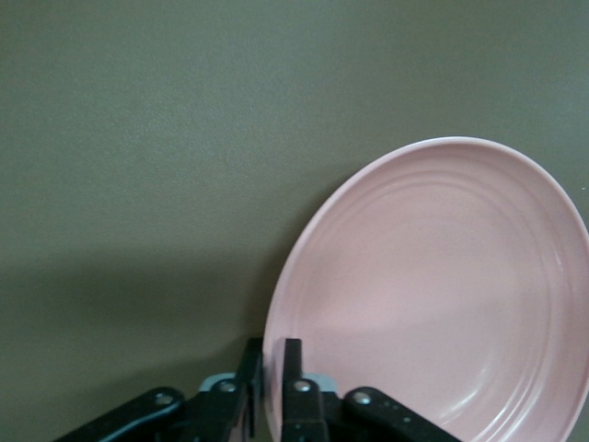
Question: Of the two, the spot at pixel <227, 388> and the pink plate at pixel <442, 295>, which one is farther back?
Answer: Looks like the pink plate at pixel <442, 295>.

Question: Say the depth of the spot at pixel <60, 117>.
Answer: I'd estimate 139 mm.

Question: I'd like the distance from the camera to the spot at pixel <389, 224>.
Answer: Around 176 mm.

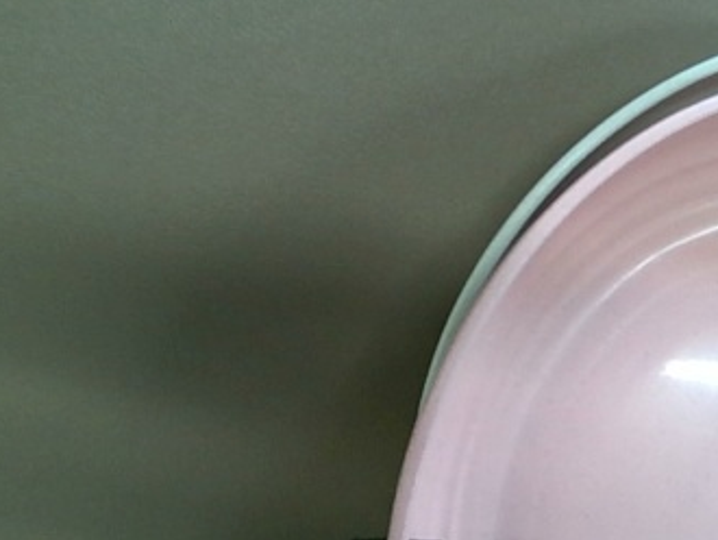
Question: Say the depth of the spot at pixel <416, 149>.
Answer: I'd estimate 189 mm.

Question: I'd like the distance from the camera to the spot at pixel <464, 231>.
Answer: Around 195 mm.

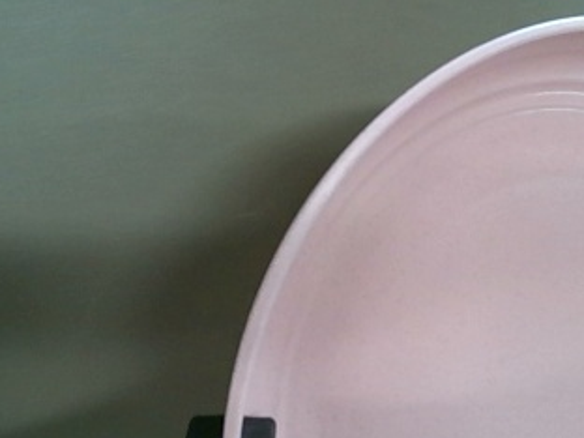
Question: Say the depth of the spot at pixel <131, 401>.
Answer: I'd estimate 223 mm.

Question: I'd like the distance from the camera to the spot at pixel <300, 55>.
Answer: Around 230 mm.

